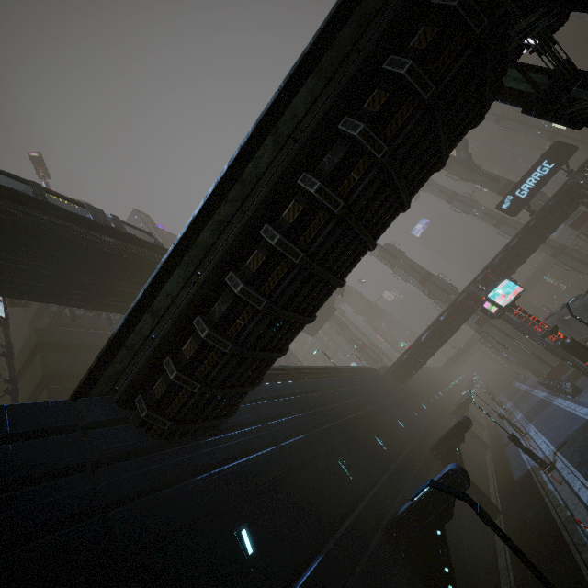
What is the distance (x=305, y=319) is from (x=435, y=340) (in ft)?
91.2

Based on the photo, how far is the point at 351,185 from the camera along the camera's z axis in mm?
6051

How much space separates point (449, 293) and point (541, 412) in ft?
56.3

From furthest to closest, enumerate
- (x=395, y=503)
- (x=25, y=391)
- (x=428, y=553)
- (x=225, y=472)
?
(x=25, y=391)
(x=395, y=503)
(x=428, y=553)
(x=225, y=472)

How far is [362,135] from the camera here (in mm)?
5711

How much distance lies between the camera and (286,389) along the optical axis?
14492 millimetres

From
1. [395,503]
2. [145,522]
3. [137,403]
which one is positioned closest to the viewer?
[145,522]

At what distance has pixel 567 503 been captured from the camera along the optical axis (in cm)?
1382

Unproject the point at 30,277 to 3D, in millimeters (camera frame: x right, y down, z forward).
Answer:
(-13702, -837, 15305)

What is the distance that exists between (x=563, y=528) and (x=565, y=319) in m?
23.6

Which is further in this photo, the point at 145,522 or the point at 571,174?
the point at 571,174

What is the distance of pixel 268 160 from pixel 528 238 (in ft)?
106

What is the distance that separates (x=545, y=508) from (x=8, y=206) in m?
29.7

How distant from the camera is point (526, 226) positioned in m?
29.7

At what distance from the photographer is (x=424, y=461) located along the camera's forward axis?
61.4ft

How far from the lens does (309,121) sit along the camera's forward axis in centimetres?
632

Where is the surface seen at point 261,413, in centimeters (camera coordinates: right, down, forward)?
(-128, 471, 1154)

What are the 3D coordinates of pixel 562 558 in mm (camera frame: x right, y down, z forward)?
(10397, 10220, 11375)

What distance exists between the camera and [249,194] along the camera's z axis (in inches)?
268

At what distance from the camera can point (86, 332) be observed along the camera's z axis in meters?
23.9

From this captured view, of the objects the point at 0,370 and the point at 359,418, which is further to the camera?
the point at 0,370

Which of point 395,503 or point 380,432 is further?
point 380,432

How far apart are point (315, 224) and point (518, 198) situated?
1222 inches
